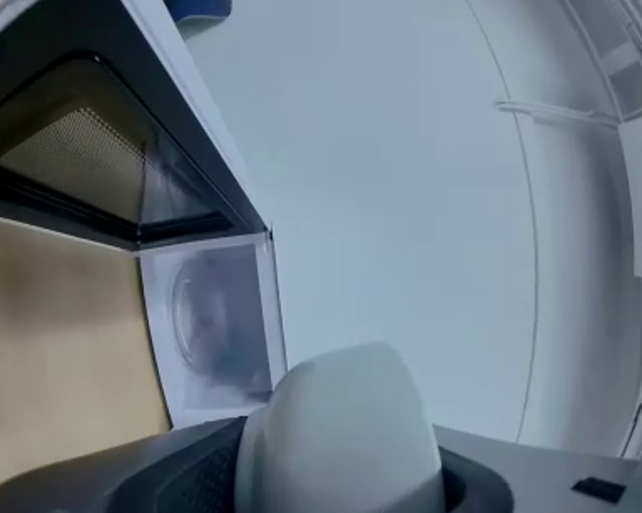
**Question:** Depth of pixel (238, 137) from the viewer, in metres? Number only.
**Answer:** 0.902

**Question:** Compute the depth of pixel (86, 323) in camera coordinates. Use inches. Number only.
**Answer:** 9.2

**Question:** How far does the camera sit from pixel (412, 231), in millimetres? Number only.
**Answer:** 940

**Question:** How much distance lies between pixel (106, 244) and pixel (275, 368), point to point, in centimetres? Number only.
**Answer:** 30.8

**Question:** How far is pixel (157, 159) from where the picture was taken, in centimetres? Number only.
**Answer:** 14.4

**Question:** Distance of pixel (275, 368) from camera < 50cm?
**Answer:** Yes

